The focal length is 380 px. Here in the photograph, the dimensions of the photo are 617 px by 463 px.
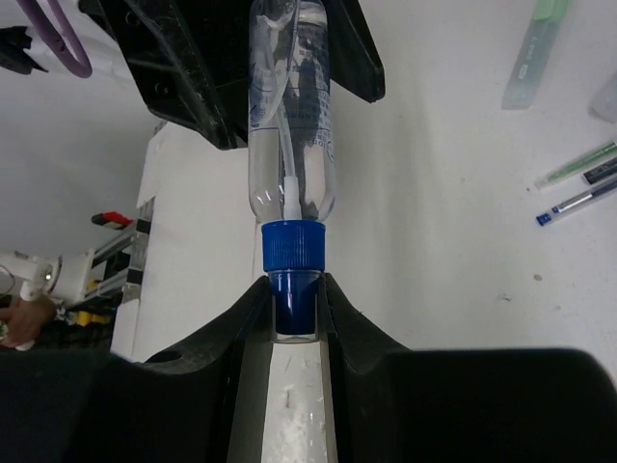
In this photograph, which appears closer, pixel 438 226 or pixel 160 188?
pixel 438 226

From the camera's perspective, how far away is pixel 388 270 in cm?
36.6

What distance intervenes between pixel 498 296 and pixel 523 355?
28.7cm

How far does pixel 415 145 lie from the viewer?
1.263 ft

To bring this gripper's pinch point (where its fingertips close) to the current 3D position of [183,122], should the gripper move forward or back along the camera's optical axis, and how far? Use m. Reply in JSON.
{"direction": "forward", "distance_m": 0.032}

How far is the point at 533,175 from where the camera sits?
0.968ft

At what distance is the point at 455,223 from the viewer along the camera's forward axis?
1.087 feet

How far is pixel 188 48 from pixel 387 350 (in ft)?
0.420

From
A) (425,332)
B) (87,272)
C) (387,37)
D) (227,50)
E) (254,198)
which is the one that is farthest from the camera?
(87,272)

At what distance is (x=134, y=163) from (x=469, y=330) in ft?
3.569

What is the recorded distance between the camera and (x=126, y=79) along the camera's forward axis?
1.376 ft

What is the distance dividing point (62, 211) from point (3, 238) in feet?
0.871

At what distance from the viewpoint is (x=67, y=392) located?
0.032 meters

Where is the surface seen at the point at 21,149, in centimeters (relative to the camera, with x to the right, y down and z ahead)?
(-77.5, -22.9, 101.1)

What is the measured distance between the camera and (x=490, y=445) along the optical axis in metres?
0.029

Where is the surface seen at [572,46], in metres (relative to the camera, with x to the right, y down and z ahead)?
(0.209, -0.150, 0.301)

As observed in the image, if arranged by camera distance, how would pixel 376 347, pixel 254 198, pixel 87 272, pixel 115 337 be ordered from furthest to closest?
pixel 87 272 > pixel 115 337 > pixel 254 198 > pixel 376 347

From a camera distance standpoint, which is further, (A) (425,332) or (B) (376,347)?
(A) (425,332)

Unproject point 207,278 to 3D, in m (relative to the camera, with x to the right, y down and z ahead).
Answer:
(-0.162, 0.069, 0.600)

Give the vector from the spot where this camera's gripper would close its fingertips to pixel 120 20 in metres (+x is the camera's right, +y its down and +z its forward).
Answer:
(-0.077, -0.111, 0.013)

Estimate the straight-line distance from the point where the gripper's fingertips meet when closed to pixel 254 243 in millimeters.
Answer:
395

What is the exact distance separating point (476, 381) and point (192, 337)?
7.0 centimetres

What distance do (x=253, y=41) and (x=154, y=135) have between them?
958 millimetres

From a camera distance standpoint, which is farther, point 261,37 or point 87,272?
point 87,272

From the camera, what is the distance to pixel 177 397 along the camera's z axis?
4.8 cm

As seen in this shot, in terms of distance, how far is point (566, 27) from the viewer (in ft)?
1.011

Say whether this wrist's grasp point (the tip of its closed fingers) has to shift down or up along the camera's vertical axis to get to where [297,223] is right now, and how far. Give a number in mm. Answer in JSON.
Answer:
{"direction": "up", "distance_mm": 23}
